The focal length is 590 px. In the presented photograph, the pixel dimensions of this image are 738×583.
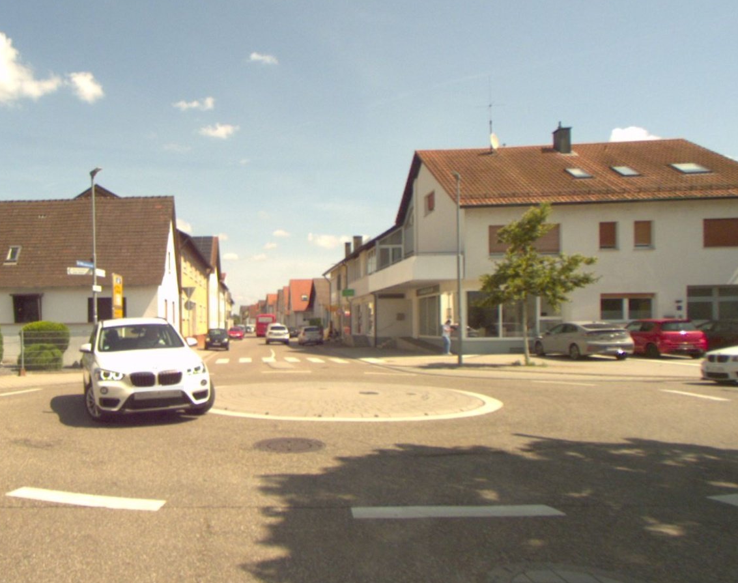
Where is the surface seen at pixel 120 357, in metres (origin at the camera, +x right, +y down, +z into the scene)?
(-4.51, 1.18, 10.03)

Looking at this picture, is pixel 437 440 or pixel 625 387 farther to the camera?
pixel 625 387

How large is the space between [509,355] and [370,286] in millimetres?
11957

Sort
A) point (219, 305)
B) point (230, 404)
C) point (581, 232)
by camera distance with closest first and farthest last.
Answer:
point (230, 404) → point (581, 232) → point (219, 305)

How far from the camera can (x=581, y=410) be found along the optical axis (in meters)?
12.5

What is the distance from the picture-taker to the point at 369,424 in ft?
31.0

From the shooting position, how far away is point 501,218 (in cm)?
2952

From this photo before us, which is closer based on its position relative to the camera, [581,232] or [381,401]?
[381,401]

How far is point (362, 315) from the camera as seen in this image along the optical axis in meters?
43.9

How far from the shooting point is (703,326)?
31050 millimetres

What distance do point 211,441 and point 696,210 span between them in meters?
28.0

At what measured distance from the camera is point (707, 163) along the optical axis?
34.6 m

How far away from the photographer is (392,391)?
14671 mm

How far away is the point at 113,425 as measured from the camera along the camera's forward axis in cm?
807

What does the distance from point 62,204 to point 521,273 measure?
70.2 ft

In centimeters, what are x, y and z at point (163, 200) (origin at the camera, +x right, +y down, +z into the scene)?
(-1041, -473, 2888)

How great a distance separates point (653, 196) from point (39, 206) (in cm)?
2821

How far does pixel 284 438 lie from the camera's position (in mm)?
8318

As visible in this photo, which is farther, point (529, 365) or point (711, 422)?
point (529, 365)

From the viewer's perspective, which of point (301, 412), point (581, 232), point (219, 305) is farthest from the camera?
point (219, 305)

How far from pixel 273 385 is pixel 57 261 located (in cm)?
1589

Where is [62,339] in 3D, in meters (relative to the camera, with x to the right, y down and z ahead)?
(-10.33, 1.54, 18.19)

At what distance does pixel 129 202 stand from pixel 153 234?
107 inches
